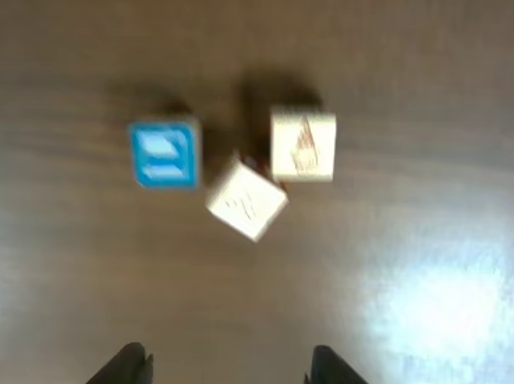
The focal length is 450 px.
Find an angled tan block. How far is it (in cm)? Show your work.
Pixel: (244, 201)
Endpoints: (219, 180), (273, 220)
Apparent size = √((273 − 219)² + (220 − 180)²) = 67 px
True size ≈ 3.5 cm
Distance from the camera = focal length × true size ÷ apparent size = 450 × 3.5 ÷ 67 = 23.5 cm
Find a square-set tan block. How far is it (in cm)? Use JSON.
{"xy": [302, 145], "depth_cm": 22.5}
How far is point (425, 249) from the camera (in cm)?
27.4
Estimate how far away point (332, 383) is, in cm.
7.5
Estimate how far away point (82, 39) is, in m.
0.24
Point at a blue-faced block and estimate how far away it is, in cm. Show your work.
Pixel: (163, 156)
Endpoints: (163, 121), (168, 188)
Apparent size = √((168 − 163)² + (188 − 121)²) = 67 px
True size ≈ 3.5 cm
Distance from the camera = focal length × true size ÷ apparent size = 450 × 3.5 ÷ 67 = 23.5 cm
